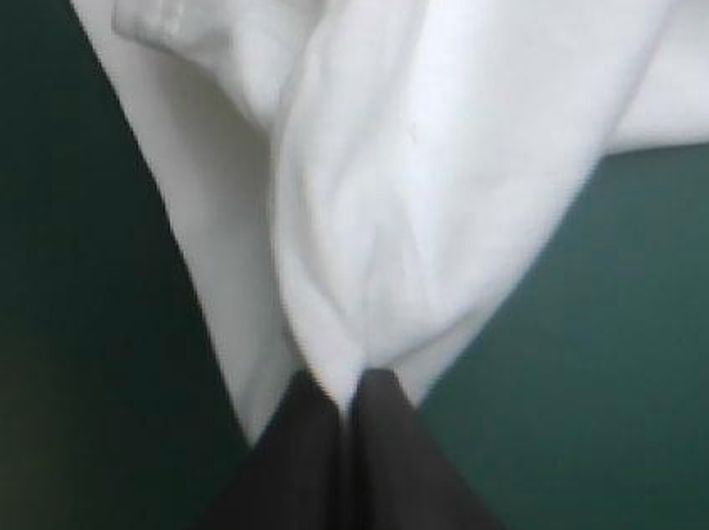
Find the depth of the surface at <110, 169>. [cm] Format: JSON

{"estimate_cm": 20}

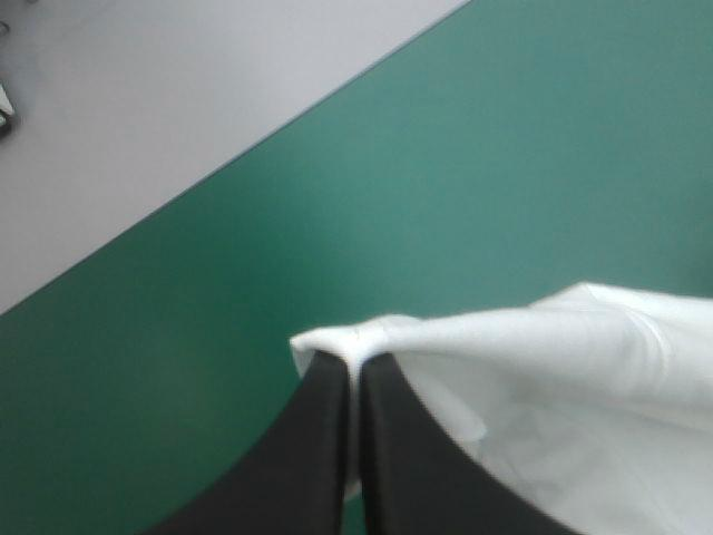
Find the depth of the surface at <289, 169>. [cm] Format: JSON

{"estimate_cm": 48}

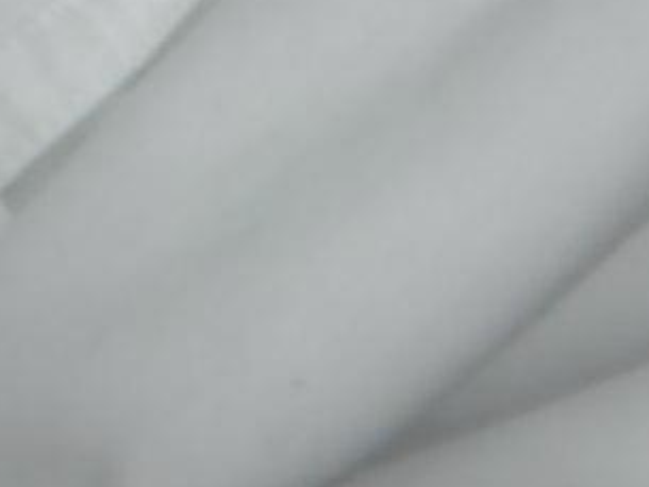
Find the depth of the surface at <7, 275>. [cm] Format: JSON

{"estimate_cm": 10}

